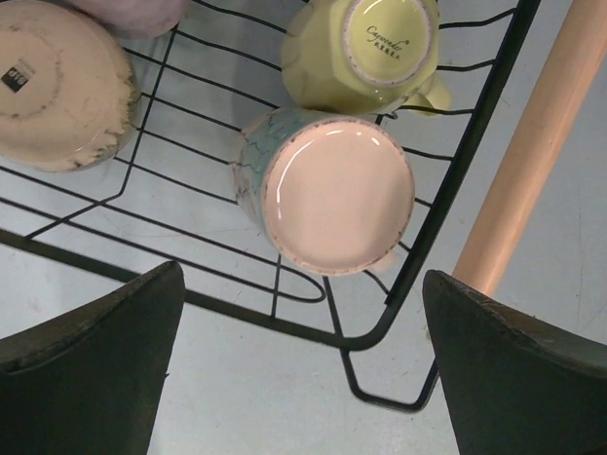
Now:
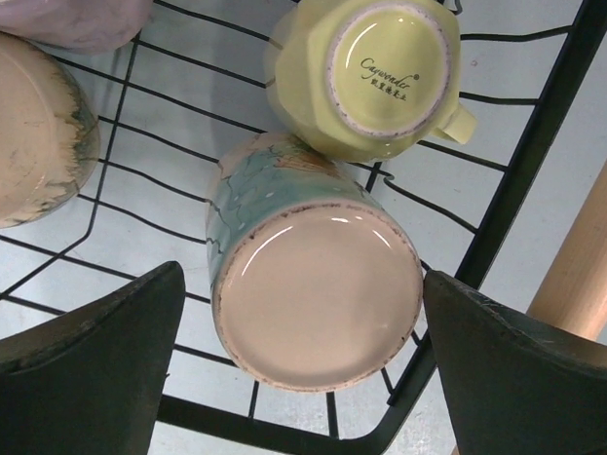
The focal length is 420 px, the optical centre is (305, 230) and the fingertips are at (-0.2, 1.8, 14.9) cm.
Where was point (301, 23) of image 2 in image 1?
[323, 2]
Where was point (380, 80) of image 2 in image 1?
[381, 43]
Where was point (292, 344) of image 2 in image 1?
[316, 236]
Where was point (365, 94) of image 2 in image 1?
[370, 52]
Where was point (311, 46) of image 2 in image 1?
[332, 15]
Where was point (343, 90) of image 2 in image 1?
[354, 46]
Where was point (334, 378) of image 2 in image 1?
[347, 263]
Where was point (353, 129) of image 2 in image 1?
[361, 77]
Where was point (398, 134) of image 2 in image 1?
[393, 83]
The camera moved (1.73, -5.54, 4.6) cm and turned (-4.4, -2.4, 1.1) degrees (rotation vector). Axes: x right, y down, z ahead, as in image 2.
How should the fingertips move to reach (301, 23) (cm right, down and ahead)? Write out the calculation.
Match in image 1: (323, 2)
Lens distortion: small
With the camera's turn undone = (323, 2) rotated by (4.4, 2.4, -1.1) degrees = (337, -43)
Parallax in y = -43 − 23 = -66 px
Pixels from centre = -43 − 230 = -273 px
Depth = (focal length × move down − pixels from centre × move ahead) / parallax = (420 × (-5.54) − (-273) × 4.6) / (-66) = (-2326.8 − (-1255.8)) / (-66) = -1071 / (-66) = 16.2 cm
Right of the camera = (x − centre x) × depth / focal length = (301 − 305) × 16.2 / 420 = -0.2 cm
Down from the camera = (y − centre y) × depth / focal length = (23 − 230) × 16.2 / 420 = -8.0 cm
Offset = (right, down, depth) − fingertips = (-0.2, -8.0, 16.2) − (-0.2, 1.8, 14.9) = (0.0, -9.8, 1.3) cm
Between the fingers? no
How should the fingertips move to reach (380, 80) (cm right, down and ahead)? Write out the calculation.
Match in image 1: (381, 43)
Lens distortion: small
With the camera's turn undone = (381, 43) rotated by (4.4, 2.4, -1.1) degrees = (399, -1)
Parallax in y = -1 − 80 = -81 px
Pixels from centre = -1 − 230 = -231 px
Depth = (focal length × move down − pixels from centre × move ahead) / parallax = (420 × (-5.54) − (-231) × 4.6) / (-81) = (-2326.8 − (-1062.6)) / (-81) = -1264.2 / (-81) = 15.6 cm
Right of the camera = (x − centre x) × depth / focal length = (380 − 305) × 15.6 / 420 = 2.8 cm
Down from the camera = (y − centre y) × depth / focal length = (80 − 230) × 15.6 / 420 = -5.6 cm
Offset = (right, down, depth) − fingertips = (2.8, -5.6, 15.6) − (-0.2, 1.8, 14.9) = (3.0, -7.4, 0.7) cm
Between the fingers? no
